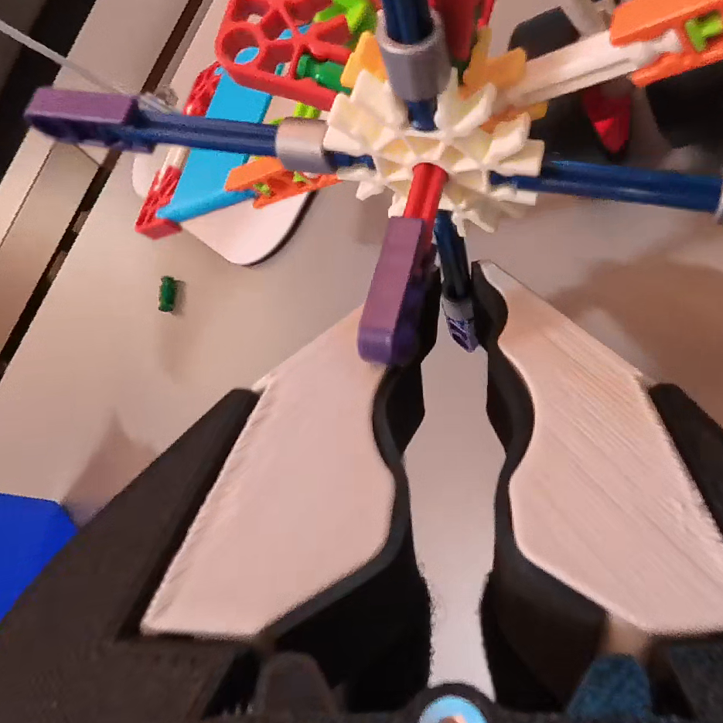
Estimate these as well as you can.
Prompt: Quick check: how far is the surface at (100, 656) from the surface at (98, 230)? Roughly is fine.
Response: ~37 centimetres

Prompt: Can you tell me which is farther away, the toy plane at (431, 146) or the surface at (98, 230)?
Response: the surface at (98, 230)

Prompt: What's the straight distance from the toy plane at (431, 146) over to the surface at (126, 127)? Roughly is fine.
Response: ~6 centimetres

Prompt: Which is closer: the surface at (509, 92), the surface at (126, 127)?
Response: the surface at (509, 92)

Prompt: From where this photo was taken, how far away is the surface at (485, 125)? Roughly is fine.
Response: ~10 centimetres

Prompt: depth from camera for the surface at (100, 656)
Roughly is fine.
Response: ~7 centimetres

